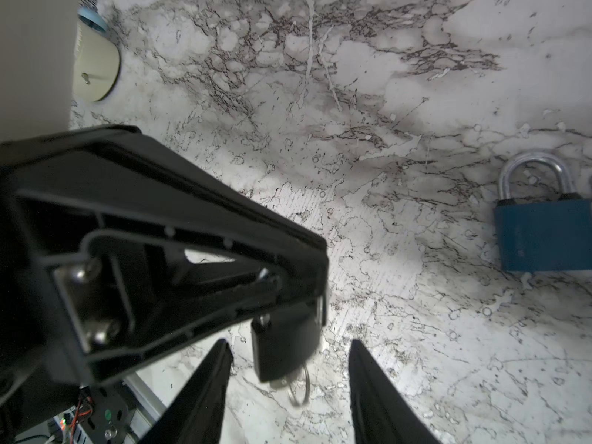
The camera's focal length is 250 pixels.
The silver shackle gets reached by a sideways scan starting at the image centre if the scan goes which way, left or right?
[a] left
[b] right
Answer: b
Turn the image a quarter turn counterclockwise. Which of the padlock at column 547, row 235 or the silver shackle would then be further left?
[a] the silver shackle
[b] the padlock
Answer: a
Plotting raw top-origin pixel (x, y) centers on a standard y-up chart, which point sits nearer the chart's bottom, the silver shackle or the padlock?
[a] the padlock
[b] the silver shackle
Answer: b
If a hook dragged the silver shackle horizontally until it lined up with the picture's centre, would it move right or left?
[a] right
[b] left
Answer: b
